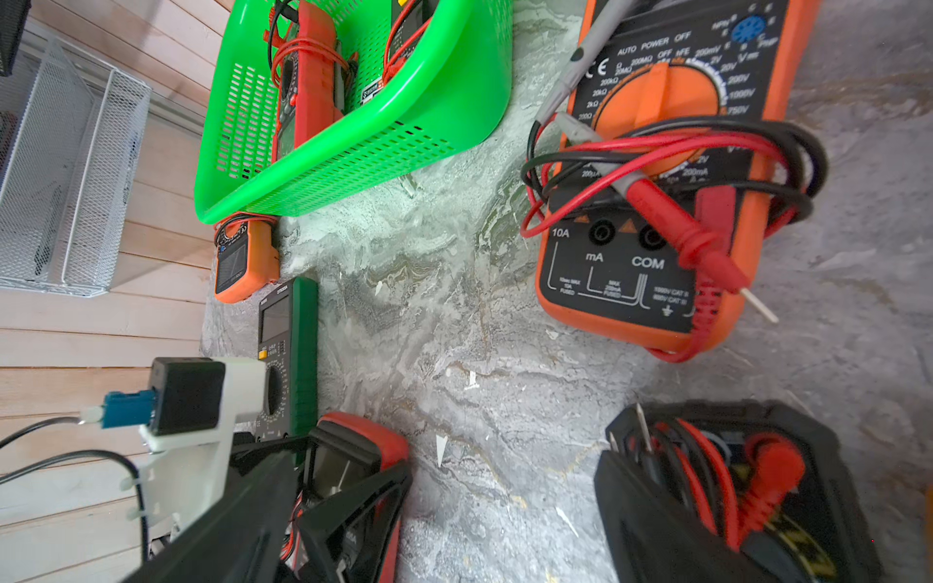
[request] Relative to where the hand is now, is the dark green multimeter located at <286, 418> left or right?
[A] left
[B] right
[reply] A
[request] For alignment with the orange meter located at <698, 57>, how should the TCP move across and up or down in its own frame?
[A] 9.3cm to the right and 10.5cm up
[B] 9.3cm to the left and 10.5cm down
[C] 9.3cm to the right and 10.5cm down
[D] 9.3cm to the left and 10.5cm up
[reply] A
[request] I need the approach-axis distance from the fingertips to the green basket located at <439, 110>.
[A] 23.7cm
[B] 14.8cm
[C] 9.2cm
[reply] B
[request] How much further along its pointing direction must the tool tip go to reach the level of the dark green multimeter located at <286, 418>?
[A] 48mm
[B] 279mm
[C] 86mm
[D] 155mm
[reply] D
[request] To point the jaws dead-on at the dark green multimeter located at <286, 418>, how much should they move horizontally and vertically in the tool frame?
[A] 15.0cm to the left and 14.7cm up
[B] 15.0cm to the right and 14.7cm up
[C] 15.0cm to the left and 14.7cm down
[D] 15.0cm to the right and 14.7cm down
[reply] C
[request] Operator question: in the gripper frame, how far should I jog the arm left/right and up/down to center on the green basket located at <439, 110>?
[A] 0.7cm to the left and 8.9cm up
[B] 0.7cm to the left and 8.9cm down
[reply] A
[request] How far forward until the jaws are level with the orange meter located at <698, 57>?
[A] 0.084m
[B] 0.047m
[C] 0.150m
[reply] A
